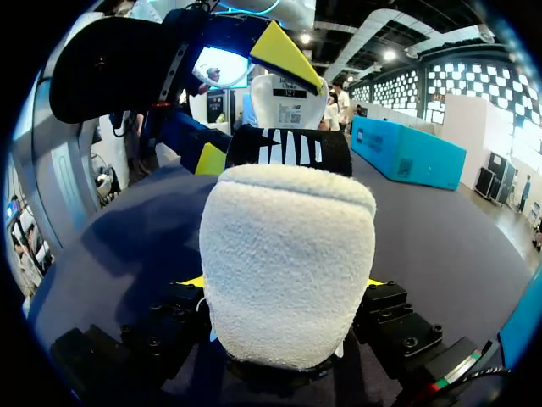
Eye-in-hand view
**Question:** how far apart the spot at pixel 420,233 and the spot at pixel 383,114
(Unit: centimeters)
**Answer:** Estimated: 700.3 centimeters.

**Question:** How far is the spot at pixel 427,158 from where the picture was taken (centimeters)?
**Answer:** The spot at pixel 427,158 sits about 33.3 centimeters away.

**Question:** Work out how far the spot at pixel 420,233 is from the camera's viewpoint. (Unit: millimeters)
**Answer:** That's 203 millimeters.

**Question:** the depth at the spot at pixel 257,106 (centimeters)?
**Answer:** Approximately 15.0 centimeters.

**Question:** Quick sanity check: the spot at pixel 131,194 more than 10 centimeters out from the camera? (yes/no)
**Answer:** yes

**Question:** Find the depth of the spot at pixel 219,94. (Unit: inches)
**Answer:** Depth: 149.3 inches.

